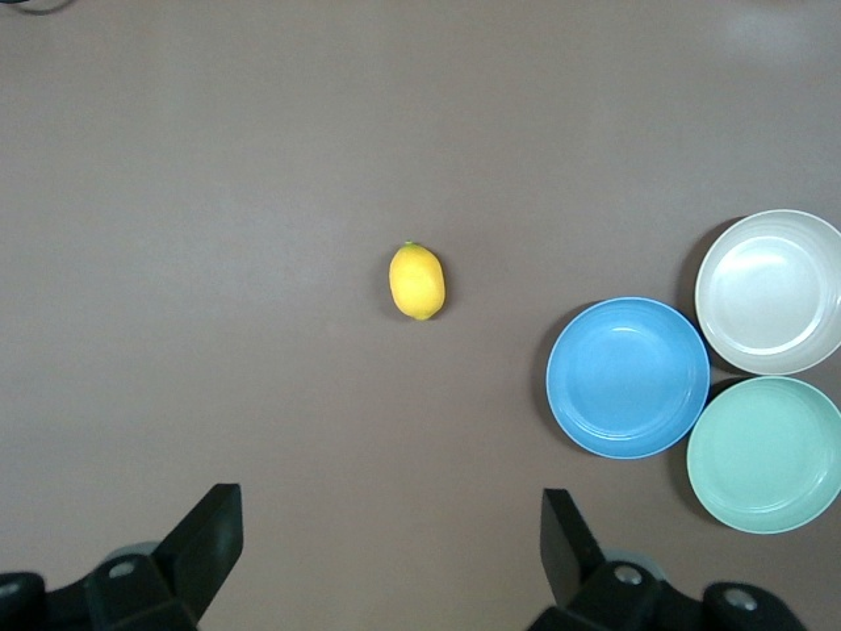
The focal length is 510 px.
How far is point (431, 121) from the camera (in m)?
0.614
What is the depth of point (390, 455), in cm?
64.9
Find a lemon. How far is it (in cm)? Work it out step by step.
Location: (417, 281)
Endpoints: (417, 243), (417, 320)
Apparent size = 320 − 243 = 77 px
Real size ≈ 8.8 cm
Depth = focal length × real size ÷ apparent size = 510 × 8.8 ÷ 77 = 58.3 cm
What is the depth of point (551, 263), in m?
0.627
